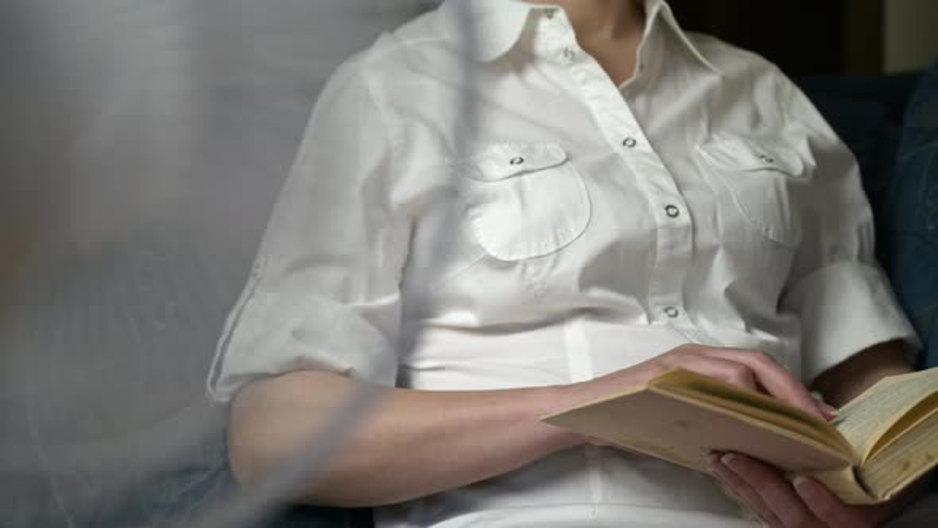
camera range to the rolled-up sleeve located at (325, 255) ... 142 centimetres
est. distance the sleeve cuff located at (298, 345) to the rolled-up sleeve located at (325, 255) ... 7 centimetres
